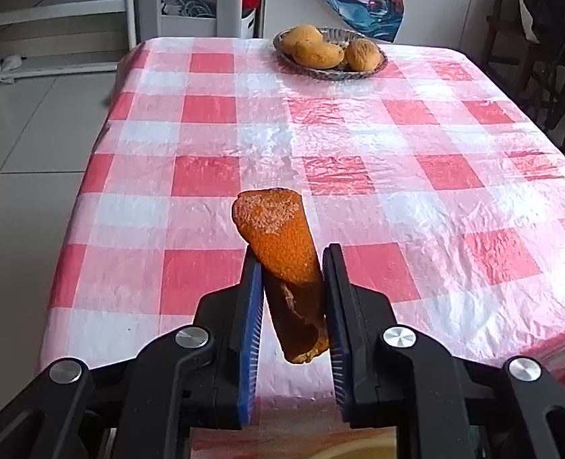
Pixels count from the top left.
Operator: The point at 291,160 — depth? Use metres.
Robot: Looking through the camera, the point at 291,160 is about 0.366m away.
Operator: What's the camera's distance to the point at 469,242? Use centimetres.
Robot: In camera coordinates, the point at 469,242 has a depth of 30.8cm.
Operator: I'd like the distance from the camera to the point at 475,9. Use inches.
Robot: The point at 475,9 is at a depth of 51.6in.
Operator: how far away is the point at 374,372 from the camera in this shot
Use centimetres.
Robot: The range from the camera to the point at 374,372 is 7.8cm.
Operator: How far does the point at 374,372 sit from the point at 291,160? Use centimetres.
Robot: The vector from the point at 291,160 to the point at 374,372 has a length of 30.2cm.
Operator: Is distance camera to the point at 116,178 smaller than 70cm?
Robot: yes
